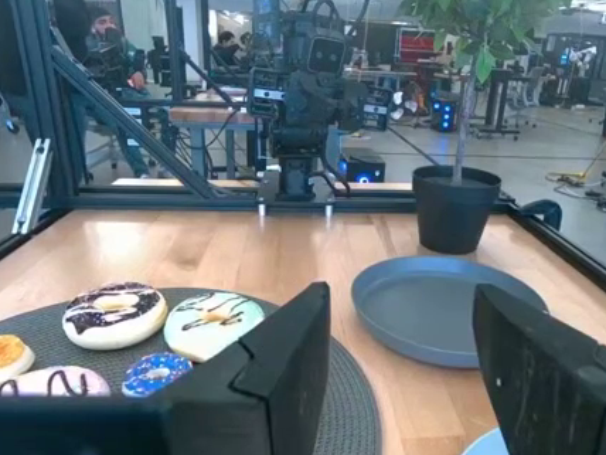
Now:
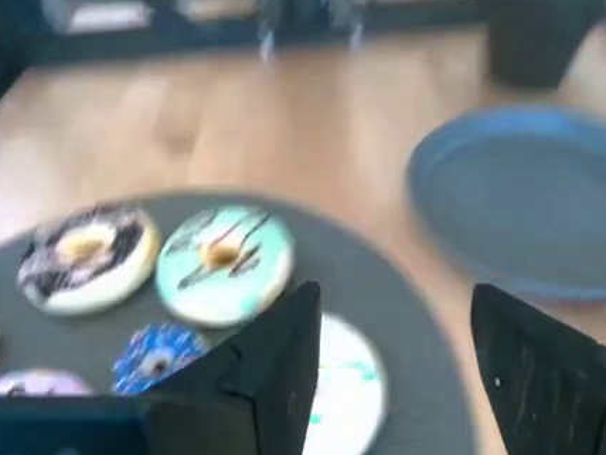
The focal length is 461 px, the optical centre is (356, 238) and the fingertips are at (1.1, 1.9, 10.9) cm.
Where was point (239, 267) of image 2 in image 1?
[227, 321]
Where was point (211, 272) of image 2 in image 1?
[207, 323]
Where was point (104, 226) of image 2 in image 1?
[130, 294]
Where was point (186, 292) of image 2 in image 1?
[186, 333]
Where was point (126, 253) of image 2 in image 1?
[146, 309]
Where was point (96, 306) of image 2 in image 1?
[116, 344]
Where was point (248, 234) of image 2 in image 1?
[235, 306]
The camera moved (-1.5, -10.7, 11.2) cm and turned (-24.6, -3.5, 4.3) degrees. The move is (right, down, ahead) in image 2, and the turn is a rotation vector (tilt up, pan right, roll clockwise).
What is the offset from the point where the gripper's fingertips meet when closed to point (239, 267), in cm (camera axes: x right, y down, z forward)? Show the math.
In image 1: (227, 321)
Lens distortion: small
With the camera's turn undone = (227, 321) rotated by (24.6, 3.5, -4.3) degrees = (255, 129)
Parallax in y = 129 - 267 = -138 px
Pixels from centre = 129 - 238 = -109 px
Depth = (focal length * move down - pixels from centre * move ahead) / parallax = (461 * (-10.7) - (-109) * 11.2) / (-138) = (-4932.7 - (-1220.8)) / (-138) = -3711.9 / (-138) = 26.9 cm
Right of the camera = (x - centre x) * depth / focal length = (239 - 356) * 26.9 / 461 = -6.8 cm
Down from the camera = (y - centre y) * depth / focal length = (267 - 238) * 26.9 / 461 = 1.7 cm
Offset = (right, down, depth) - fingertips = (-6.8, 1.7, 26.9) - (1.1, 1.9, 10.9) = (-7.9, -0.2, 16.0) cm
Between the fingers? no
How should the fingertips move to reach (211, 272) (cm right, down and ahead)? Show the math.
In image 1: (207, 323)
Lens distortion: small
With the camera's turn undone = (207, 323) rotated by (24.6, 3.5, -4.3) degrees = (236, 132)
Parallax in y = 132 - 272 = -140 px
Pixels from centre = 132 - 238 = -106 px
Depth = (focal length * move down - pixels from centre * move ahead) / parallax = (461 * (-10.7) - (-106) * 11.2) / (-140) = (-4932.7 - (-1187.2)) / (-140) = -3745.5 / (-140) = 26.8 cm
Right of the camera = (x - centre x) * depth / focal length = (211 - 356) * 26.8 / 461 = -8.4 cm
Down from the camera = (y - centre y) * depth / focal length = (272 - 238) * 26.8 / 461 = 2.0 cm
Offset = (right, down, depth) - fingertips = (-8.4, 2.0, 26.8) - (1.1, 1.9, 10.9) = (-9.5, 0.1, 15.9) cm
Between the fingers? no
